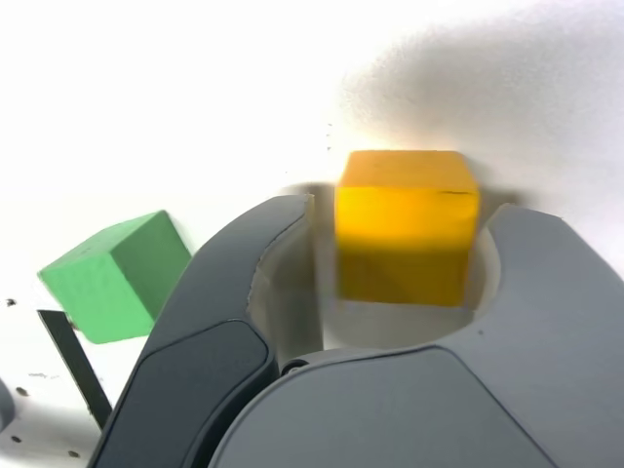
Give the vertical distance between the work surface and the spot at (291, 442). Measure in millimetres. 112
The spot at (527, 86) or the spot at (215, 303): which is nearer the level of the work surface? spot at (527, 86)
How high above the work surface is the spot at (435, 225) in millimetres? 47
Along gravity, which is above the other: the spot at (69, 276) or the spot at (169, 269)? spot at (69, 276)
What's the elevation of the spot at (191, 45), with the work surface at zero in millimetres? 0
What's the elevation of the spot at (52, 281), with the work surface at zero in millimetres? 40
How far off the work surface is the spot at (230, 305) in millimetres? 85
